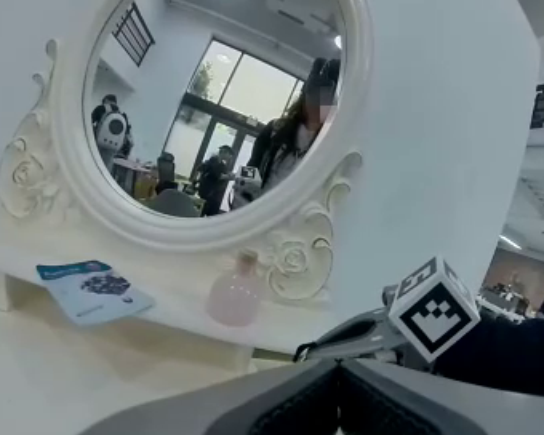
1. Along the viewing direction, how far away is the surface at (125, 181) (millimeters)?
423 millimeters
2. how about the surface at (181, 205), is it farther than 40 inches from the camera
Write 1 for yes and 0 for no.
0
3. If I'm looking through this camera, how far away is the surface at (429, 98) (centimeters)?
44.9 centimeters
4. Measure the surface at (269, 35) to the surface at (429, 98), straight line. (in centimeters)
36.9 centimeters
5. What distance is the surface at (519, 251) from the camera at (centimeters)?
325.2 centimeters
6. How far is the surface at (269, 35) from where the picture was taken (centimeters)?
40.9 centimeters
